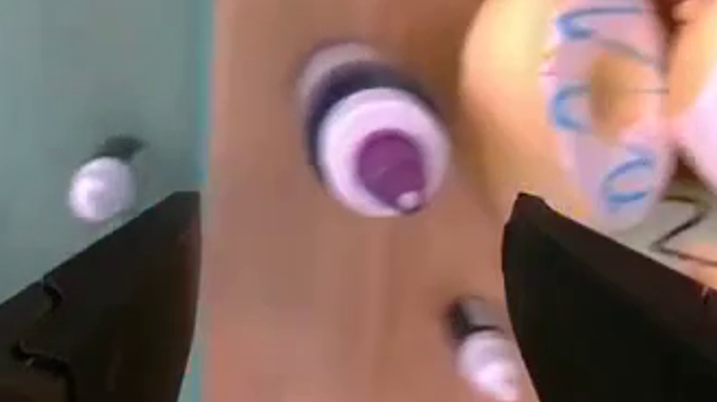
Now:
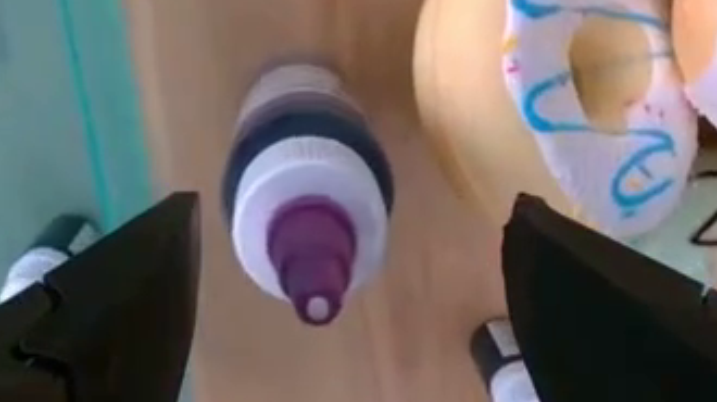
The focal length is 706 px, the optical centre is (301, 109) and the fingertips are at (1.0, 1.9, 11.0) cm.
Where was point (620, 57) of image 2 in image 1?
[626, 85]
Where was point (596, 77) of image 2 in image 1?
[604, 97]
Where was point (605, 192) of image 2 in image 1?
[597, 187]
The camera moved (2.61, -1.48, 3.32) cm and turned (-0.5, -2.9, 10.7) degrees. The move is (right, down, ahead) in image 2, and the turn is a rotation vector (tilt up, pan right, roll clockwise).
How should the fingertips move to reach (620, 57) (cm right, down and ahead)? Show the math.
In image 1: (626, 85)
Lens distortion: small
Without the rotation = (626, 85) rotated by (0.5, 2.9, -10.7) degrees = (659, 13)
Parallax in y = 13 - 57 = -44 px
Pixels from centre = 13 - 109 = -96 px
Depth = (focal length × move down - pixels from centre × move ahead) / parallax = (706 × (-1.48) - (-96) × 3.32) / (-44) = (-1044.88 - (-318.72)) / (-44) = -726.16 / (-44) = 16.5 cm
Right of the camera = (x - centre x) × depth / focal length = (620 - 301) × 16.5 / 706 = 7.5 cm
Down from the camera = (y - centre y) × depth / focal length = (57 - 109) × 16.5 / 706 = -1.2 cm
Offset = (right, down, depth) - fingertips = (7.5, -1.2, 16.5) - (1.0, 1.9, 11.0) = (6.5, -3.1, 5.5) cm
Between the fingers? no
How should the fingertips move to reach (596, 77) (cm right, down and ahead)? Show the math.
In image 1: (604, 97)
Lens distortion: small
Without the rotation = (604, 97) rotated by (0.5, 2.9, -10.7) degrees = (639, 30)
Parallax in y = 30 - 77 = -47 px
Pixels from centre = 30 - 109 = -79 px
Depth = (focal length × move down - pixels from centre × move ahead) / parallax = (706 × (-1.48) - (-79) × 3.32) / (-47) = (-1044.88 - (-262.28)) / (-47) = -782.6 / (-47) = 16.7 cm
Right of the camera = (x - centre x) × depth / focal length = (596 - 301) × 16.7 / 706 = 7.0 cm
Down from the camera = (y - centre y) × depth / focal length = (77 - 109) × 16.7 / 706 = -0.8 cm
Offset = (right, down, depth) - fingertips = (7.0, -0.8, 16.7) - (1.0, 1.9, 11.0) = (6.0, -2.7, 5.7) cm
Between the fingers? no
